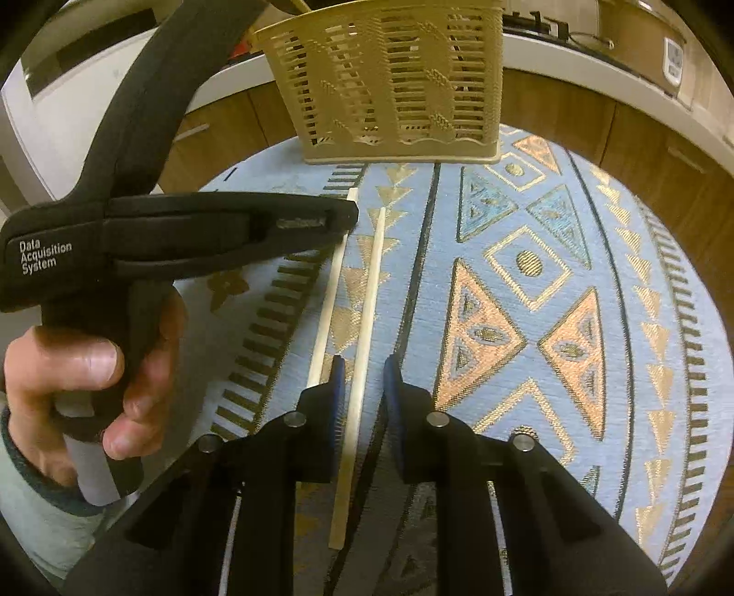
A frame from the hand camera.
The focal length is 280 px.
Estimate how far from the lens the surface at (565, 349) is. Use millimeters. Somewhere near 116mm.
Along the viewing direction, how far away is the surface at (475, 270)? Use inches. It's roughly 6.0in from the lens.
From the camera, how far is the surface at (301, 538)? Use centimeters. 9.2cm or so.
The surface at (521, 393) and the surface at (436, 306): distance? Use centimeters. approx 6.3cm
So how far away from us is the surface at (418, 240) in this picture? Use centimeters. Estimated at 17.1cm.
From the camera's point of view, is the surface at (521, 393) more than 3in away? Yes
